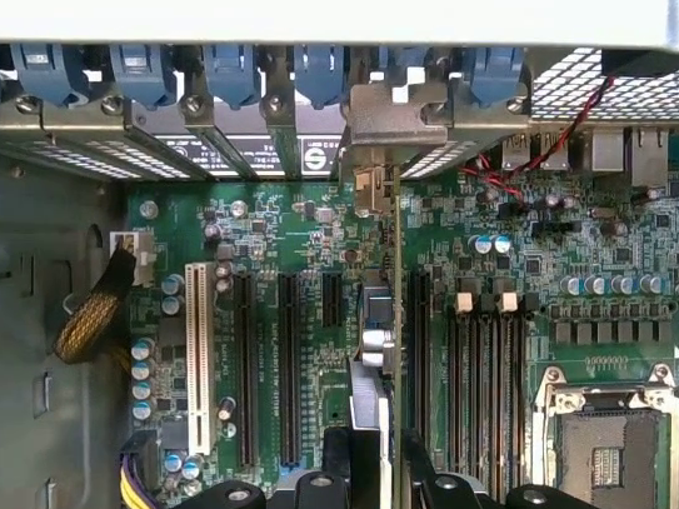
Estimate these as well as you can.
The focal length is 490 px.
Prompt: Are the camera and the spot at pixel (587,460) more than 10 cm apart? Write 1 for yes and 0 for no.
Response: 1

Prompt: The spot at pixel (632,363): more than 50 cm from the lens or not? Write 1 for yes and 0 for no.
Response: 0

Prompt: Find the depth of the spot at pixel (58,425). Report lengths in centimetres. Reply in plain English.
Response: Its depth is about 17.9 cm.

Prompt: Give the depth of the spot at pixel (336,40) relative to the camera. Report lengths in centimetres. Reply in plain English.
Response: I'd say 8.2 cm.

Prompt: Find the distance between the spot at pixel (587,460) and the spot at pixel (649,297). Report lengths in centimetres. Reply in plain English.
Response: Best guess: 8.7 cm.

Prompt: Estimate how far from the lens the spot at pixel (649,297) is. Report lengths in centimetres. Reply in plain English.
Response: It's 24.4 cm away.

